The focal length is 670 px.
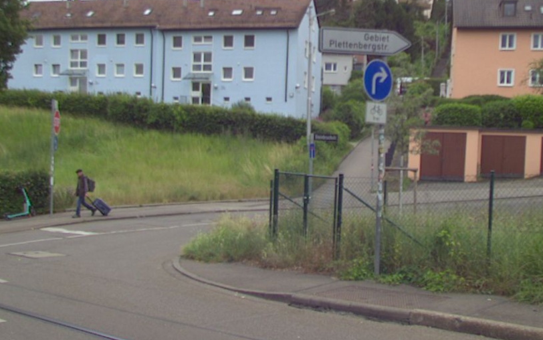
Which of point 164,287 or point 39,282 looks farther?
point 39,282

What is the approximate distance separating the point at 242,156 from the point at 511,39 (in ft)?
94.3

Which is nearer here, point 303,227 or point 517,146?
point 303,227

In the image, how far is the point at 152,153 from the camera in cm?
3928

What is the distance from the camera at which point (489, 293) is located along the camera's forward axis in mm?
8470

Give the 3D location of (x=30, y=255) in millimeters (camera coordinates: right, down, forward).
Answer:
(-5337, 1840, 14801)

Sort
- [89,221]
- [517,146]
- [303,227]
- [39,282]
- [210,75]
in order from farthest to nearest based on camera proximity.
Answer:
1. [210,75]
2. [517,146]
3. [89,221]
4. [303,227]
5. [39,282]

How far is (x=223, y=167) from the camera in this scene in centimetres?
3546

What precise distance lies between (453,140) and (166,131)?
2082 centimetres

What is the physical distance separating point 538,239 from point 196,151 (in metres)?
31.6

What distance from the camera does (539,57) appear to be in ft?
172

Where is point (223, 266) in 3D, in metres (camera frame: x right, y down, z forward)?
(-0.87, 1.71, 12.08)

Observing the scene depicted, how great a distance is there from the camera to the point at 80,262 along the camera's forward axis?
533 inches

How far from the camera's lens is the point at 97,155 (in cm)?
4025

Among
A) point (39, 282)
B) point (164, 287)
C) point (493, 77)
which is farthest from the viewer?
point (493, 77)

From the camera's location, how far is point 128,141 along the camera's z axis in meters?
43.6

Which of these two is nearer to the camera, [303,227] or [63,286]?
[63,286]

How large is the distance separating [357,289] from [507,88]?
1871 inches

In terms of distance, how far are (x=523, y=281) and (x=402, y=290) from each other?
1.55 metres

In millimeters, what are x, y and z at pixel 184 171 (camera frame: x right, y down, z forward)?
(-4344, 77, 33496)

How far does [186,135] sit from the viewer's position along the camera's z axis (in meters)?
45.1

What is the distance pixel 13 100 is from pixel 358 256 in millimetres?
51822

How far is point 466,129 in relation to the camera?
35.1 meters
